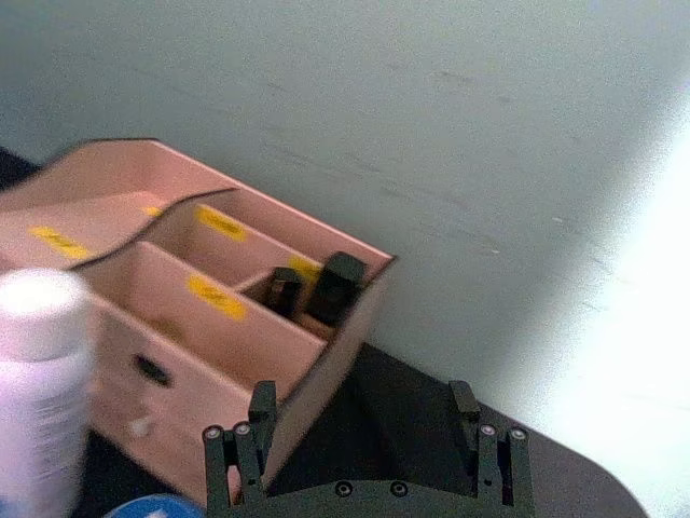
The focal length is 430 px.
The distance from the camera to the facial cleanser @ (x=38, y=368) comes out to 173 mm.
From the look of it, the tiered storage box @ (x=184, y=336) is 318 mm from the camera.
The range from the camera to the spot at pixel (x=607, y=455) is 443 mm.
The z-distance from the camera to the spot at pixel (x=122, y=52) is 498 mm.
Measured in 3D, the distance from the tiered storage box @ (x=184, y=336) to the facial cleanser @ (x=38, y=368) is 146 mm.
